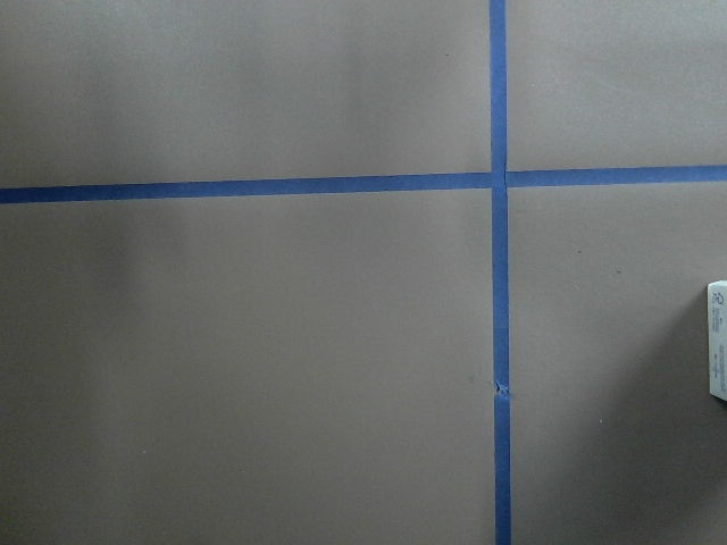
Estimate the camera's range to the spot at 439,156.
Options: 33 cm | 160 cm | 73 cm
33 cm
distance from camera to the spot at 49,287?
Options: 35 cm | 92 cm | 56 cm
35 cm
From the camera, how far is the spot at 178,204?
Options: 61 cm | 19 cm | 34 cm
34 cm
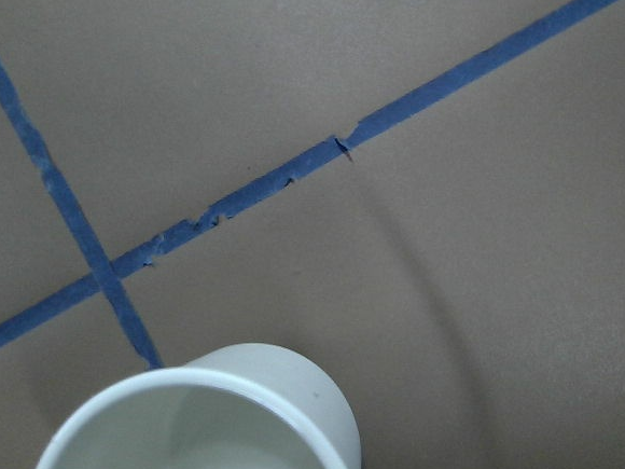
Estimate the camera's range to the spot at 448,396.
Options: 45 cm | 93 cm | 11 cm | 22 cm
22 cm
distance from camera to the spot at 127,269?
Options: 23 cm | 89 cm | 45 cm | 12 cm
23 cm
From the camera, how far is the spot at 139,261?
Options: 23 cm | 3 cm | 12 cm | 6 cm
23 cm
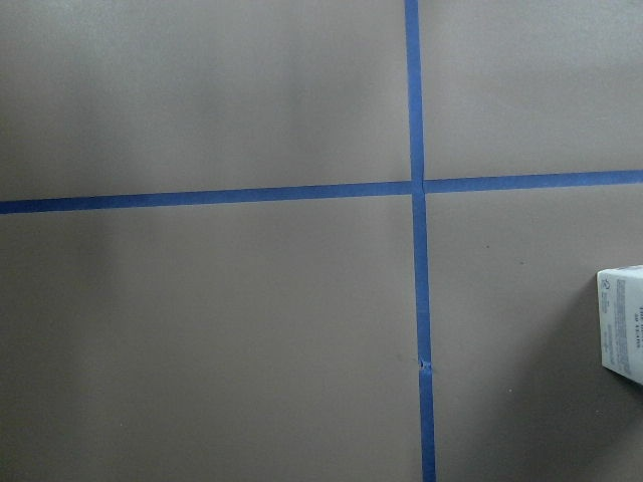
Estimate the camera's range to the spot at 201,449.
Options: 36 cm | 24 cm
36 cm
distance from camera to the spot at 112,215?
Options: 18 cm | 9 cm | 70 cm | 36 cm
36 cm
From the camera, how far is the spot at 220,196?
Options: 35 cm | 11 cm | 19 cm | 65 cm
35 cm
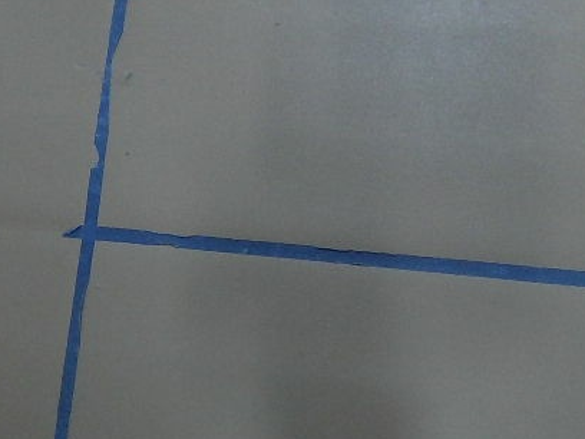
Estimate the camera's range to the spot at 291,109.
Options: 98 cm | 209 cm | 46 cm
46 cm
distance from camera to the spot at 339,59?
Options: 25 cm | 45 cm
45 cm
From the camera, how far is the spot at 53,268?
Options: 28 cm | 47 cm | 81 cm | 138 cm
47 cm
